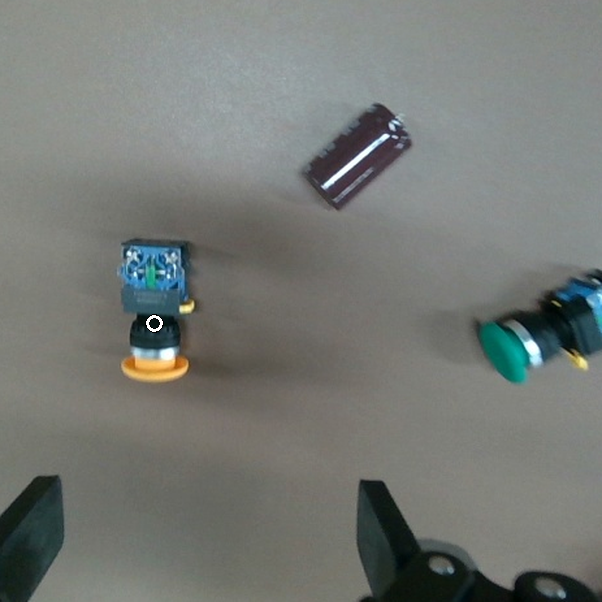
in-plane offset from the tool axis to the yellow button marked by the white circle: 41 mm to the left, then 37 mm up
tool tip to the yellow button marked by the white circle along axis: 127 mm
